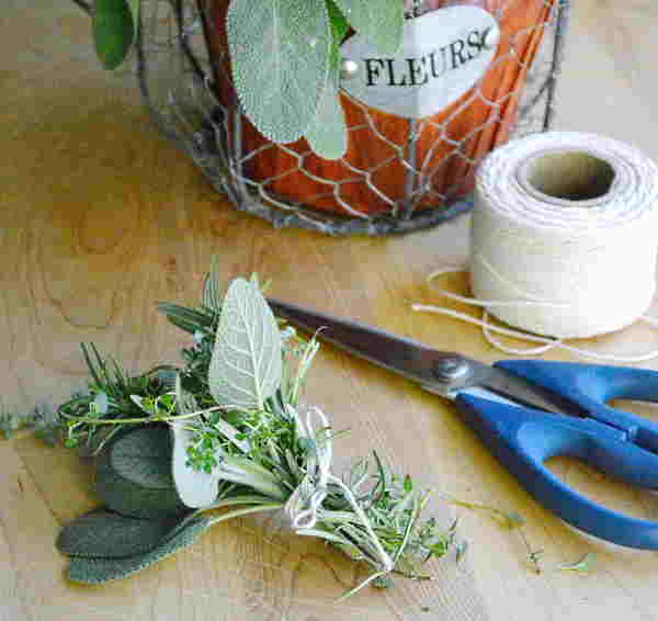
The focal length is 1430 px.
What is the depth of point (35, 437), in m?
0.52
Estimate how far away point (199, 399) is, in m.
0.47
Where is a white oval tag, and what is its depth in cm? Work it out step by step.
Location: (423, 63)
Edges: (348, 93), (499, 31)
Span in pixels = √((499 - 348)² + (93 - 31)²) = 163 px
Real span ≈ 6.4 cm
Depth = focal length × real span / span in pixels = 1430 × 6.4 / 163 = 56.1 cm
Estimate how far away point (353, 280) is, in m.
0.59
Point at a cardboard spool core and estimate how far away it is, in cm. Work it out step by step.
Location: (568, 178)
Edges: (520, 174), (613, 180)
Span in pixels = √((613 - 520)² + (180 - 174)²) = 93 px
Real span ≈ 3.7 cm
Depth = focal length × real span / span in pixels = 1430 × 3.7 / 93 = 56.9 cm
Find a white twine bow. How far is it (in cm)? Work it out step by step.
Location: (319, 481)
Edges: (288, 406), (372, 577)
Span in pixels = √((372 - 288)² + (577 - 406)²) = 191 px
Real span ≈ 6.1 cm
Depth = focal length × real span / span in pixels = 1430 × 6.1 / 191 = 45.7 cm
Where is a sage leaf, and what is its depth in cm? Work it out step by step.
Location: (137, 560)
Edges: (70, 579), (210, 523)
Span in pixels = √((210 - 70)² + (579 - 523)²) = 151 px
Real span ≈ 4.9 cm
Depth = focal length × real span / span in pixels = 1430 × 4.9 / 151 = 46.4 cm
